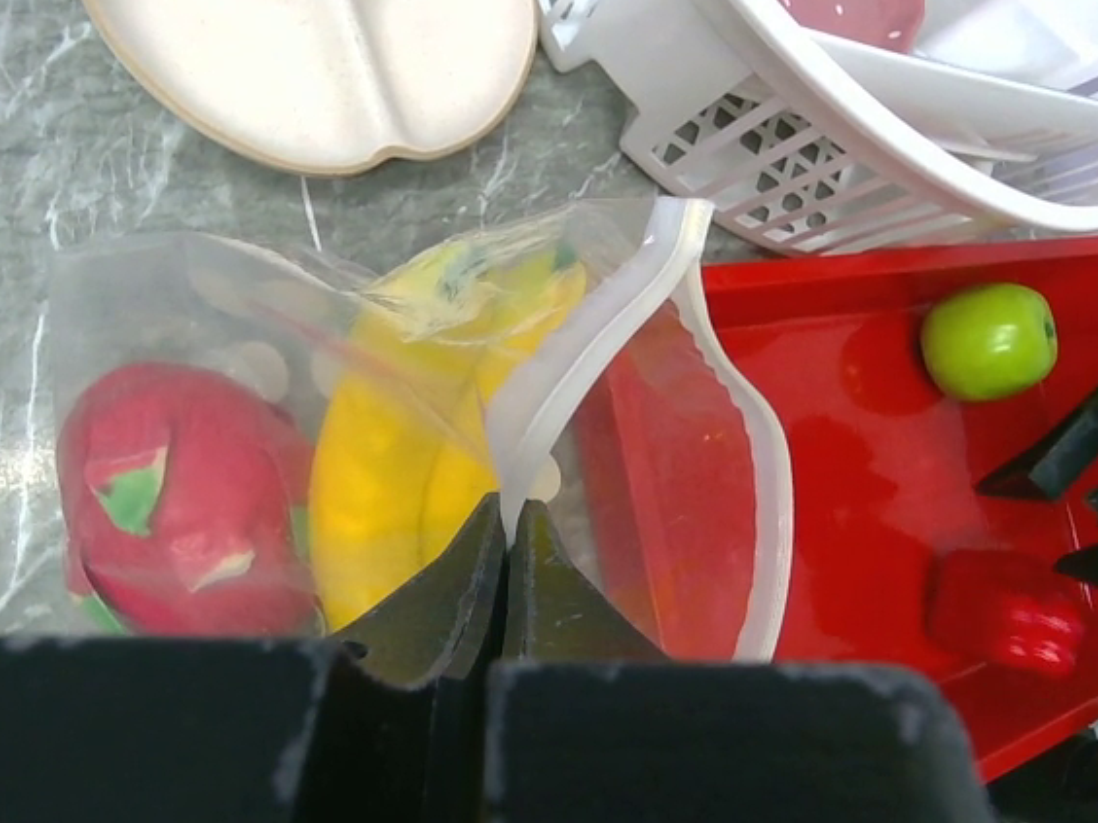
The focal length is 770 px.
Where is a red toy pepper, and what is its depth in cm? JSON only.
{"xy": [1003, 611], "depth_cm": 46.6}
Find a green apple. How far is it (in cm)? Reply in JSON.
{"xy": [989, 339], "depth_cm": 46.9}
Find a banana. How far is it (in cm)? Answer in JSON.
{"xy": [402, 467], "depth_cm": 23.9}
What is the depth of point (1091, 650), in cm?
50.6
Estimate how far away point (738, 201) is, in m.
0.42
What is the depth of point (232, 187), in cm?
35.6
